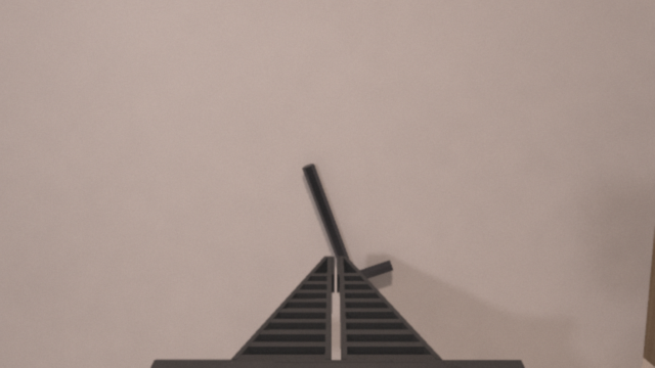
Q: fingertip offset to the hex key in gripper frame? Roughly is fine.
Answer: Left: 2 mm; up: 3 mm; forward: 37 mm
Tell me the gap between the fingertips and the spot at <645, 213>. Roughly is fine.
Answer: About 198 mm
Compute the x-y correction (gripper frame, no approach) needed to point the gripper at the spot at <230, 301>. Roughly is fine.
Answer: Left: 65 mm; down: 51 mm
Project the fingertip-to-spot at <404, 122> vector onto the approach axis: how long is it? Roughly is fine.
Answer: About 55 mm
